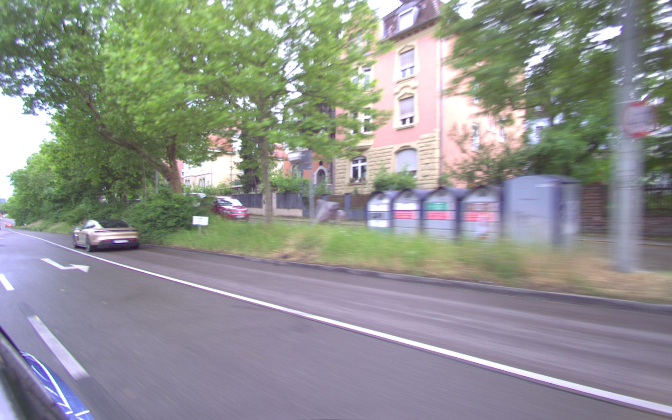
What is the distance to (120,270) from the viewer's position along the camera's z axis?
980cm

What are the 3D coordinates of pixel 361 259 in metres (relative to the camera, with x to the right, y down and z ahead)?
(0.74, 1.19, 8.47)

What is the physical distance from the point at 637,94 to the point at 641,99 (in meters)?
0.16

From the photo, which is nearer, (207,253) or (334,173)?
(207,253)

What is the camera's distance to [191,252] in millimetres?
13970

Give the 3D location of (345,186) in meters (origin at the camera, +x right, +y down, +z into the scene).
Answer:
(1.16, -1.69, 27.44)

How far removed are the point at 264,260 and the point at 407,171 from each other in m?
12.2

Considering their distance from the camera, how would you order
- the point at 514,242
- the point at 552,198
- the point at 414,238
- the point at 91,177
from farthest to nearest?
the point at 91,177 → the point at 414,238 → the point at 552,198 → the point at 514,242

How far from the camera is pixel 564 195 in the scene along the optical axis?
710 cm

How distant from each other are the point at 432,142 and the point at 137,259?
1706 cm

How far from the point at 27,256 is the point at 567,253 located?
695 inches

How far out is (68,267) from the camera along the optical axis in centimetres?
1051

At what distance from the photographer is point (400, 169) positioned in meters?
23.7

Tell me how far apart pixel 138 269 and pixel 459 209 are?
9006 millimetres

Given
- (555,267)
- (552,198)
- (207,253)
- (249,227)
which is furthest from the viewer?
(249,227)

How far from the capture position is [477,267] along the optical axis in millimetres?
6734

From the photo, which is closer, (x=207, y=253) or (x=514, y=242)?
(x=514, y=242)

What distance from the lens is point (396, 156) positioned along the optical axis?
23990 mm

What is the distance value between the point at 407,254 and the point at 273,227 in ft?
20.4

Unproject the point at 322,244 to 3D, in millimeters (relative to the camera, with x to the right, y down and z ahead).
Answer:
(-243, 1018, 10345)

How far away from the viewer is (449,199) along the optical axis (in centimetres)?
899

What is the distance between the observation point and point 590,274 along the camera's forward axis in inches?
220

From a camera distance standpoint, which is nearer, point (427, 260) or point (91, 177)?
point (427, 260)
